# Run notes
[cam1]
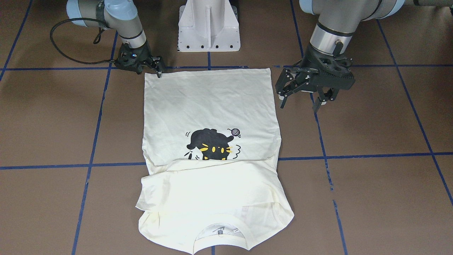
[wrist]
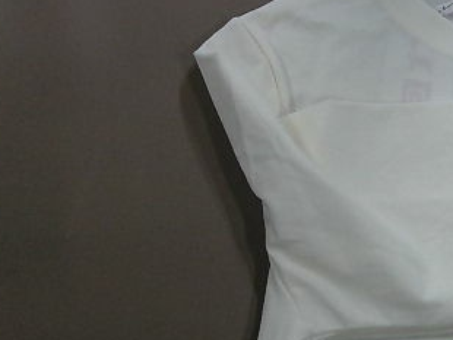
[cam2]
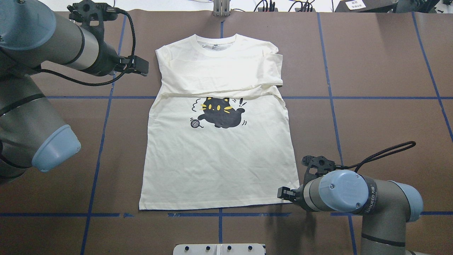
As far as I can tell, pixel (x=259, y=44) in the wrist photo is 46 centimeters from the camera.
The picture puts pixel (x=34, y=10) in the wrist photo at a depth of 46 centimeters.
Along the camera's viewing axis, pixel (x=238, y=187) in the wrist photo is 43 centimeters out.
